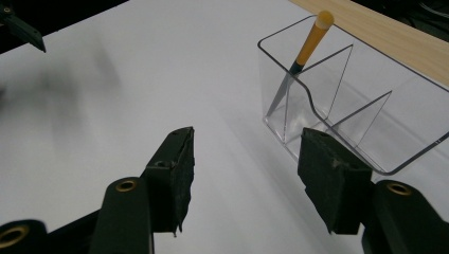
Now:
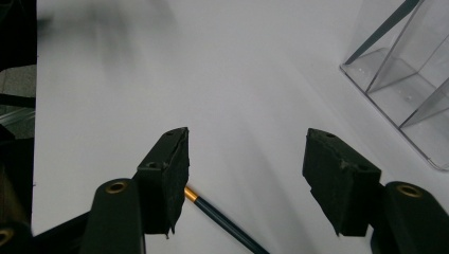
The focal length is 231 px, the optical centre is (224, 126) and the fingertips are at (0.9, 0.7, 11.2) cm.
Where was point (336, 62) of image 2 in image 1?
[259, 115]
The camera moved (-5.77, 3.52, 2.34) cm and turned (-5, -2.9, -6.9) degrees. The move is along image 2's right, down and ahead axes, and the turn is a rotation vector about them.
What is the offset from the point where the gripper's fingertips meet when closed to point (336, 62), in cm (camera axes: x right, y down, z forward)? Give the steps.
In image 1: (259, 115)
Lens distortion: small
Corrected for the turn = (259, 115) rotated by (5, 2.9, 6.9) degrees = (274, 100)
Parallax in x = 274 - 336 = -62 px
Pixels from centre = 274 - 224 = 50 px
Depth = (focal length · move right - pixels from centre · move ahead) / parallax = (231 · (-5.77) - 50 · 2.34) / (-62) = (-1332.87 - 117) / (-62) = -1449.87 / (-62) = 23.4 cm
Right of the camera = (x - centre x) · depth / focal length = (336 - 224) · 23.4 / 231 = 11.3 cm
Down from the camera = (y - centre y) · depth / focal length = (62 - 126) · 23.4 / 231 = -6.5 cm
From the fingertips = (right, down, depth) - fingertips = (11.3, -6.5, 23.4) - (0.9, 0.7, 11.2) = (10.4, -7.2, 12.2) cm
Between the fingers? no
